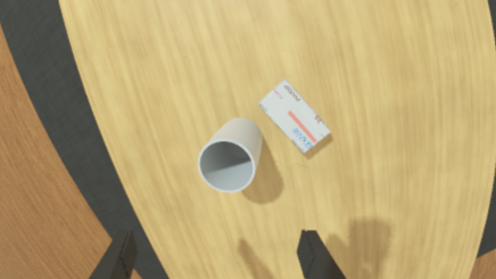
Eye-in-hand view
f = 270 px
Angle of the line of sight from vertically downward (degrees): 21
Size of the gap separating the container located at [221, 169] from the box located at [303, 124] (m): 0.016
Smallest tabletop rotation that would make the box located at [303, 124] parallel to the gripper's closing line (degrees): 43
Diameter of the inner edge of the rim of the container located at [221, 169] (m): 0.037
